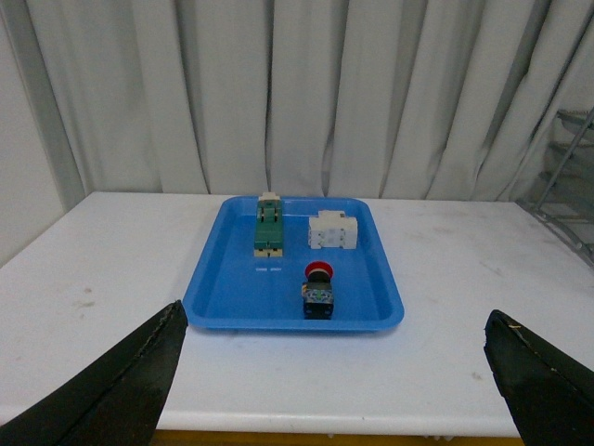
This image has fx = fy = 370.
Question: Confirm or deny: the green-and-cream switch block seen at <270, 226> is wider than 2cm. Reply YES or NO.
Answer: YES

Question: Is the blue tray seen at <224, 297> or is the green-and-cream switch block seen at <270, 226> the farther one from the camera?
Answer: The green-and-cream switch block, I'd say.

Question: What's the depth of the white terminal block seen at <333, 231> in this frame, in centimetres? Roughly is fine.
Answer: The white terminal block seen at <333, 231> sits about 57cm away.

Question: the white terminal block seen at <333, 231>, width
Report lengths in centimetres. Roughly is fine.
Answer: Somewhere near 7cm.

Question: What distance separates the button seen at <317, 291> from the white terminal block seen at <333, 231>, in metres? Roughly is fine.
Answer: About 0.14m.

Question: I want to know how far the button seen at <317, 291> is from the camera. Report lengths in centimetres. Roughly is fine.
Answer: Its depth is about 45cm.

